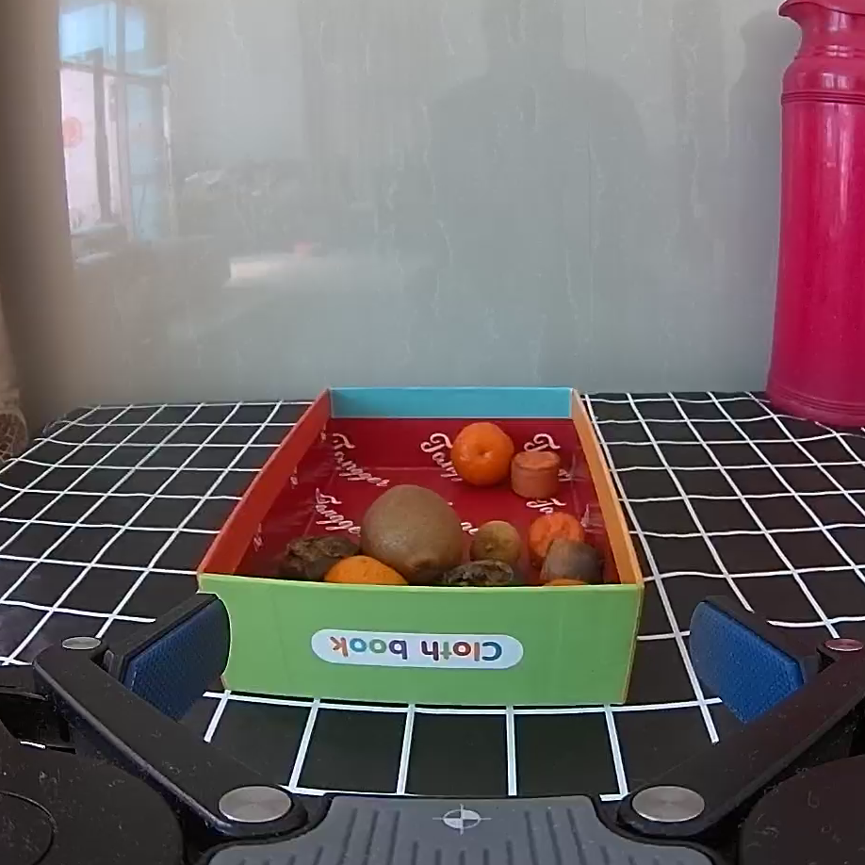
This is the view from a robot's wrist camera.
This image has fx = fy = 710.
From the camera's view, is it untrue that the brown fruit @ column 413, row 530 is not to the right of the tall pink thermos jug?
no
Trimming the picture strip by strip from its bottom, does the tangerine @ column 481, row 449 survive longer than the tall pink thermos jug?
no
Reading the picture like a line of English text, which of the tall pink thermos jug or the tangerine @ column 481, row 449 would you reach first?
the tangerine
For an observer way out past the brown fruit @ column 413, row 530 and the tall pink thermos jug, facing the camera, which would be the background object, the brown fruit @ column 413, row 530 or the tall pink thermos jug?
the brown fruit
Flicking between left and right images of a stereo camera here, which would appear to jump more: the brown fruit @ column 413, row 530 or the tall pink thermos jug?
the brown fruit
